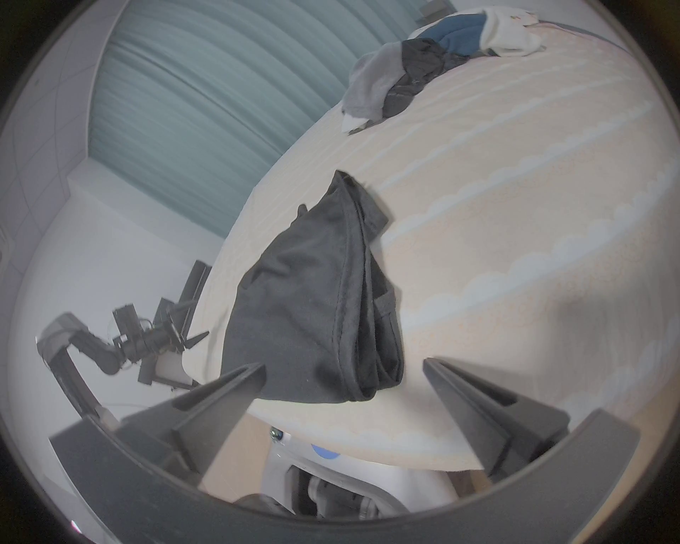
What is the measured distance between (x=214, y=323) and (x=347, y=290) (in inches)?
19.73

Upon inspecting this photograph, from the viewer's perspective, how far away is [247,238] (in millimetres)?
555

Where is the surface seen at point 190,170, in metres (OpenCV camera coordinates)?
(-1.579, -1.078, 1.455)

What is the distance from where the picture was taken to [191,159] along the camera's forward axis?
1.356 m

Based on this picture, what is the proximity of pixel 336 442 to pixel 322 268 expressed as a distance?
0.149m

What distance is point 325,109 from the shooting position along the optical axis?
3.739 ft

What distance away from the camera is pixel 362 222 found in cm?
16.2

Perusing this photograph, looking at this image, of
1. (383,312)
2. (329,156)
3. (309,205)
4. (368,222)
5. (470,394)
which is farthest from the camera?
(329,156)

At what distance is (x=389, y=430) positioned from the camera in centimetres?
8.7

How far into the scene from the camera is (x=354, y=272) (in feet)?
0.449

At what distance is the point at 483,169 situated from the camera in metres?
0.114

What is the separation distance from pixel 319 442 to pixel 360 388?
0.081 metres

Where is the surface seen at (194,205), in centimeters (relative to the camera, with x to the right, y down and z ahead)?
(-181.7, -84.2, 184.5)

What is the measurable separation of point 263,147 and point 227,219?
1126mm

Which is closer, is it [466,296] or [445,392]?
[445,392]

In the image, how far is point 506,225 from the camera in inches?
3.49

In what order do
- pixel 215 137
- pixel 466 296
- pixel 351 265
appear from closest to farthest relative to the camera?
pixel 466 296 < pixel 351 265 < pixel 215 137

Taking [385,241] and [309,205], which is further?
[309,205]

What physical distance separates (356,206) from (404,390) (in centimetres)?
15.5

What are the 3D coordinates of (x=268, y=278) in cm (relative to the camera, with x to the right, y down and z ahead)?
(-9.9, 0.8, 24.7)

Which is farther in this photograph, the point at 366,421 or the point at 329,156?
the point at 329,156

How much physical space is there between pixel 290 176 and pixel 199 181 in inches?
72.96

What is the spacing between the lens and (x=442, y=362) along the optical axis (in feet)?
0.281
